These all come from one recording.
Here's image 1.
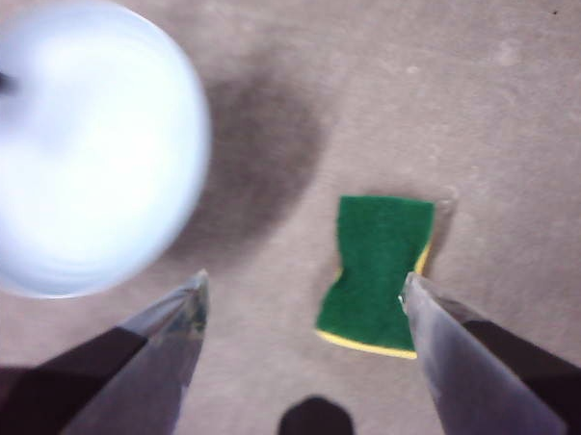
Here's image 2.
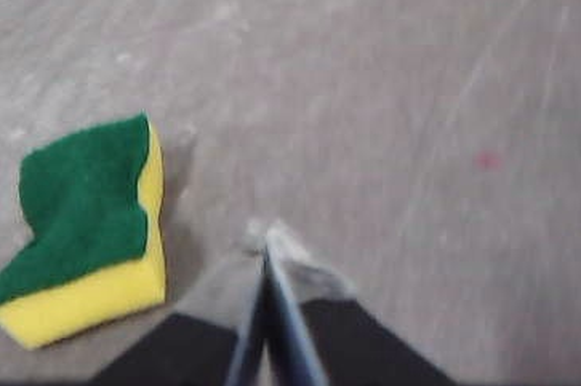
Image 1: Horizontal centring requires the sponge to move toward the left.
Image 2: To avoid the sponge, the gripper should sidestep right.
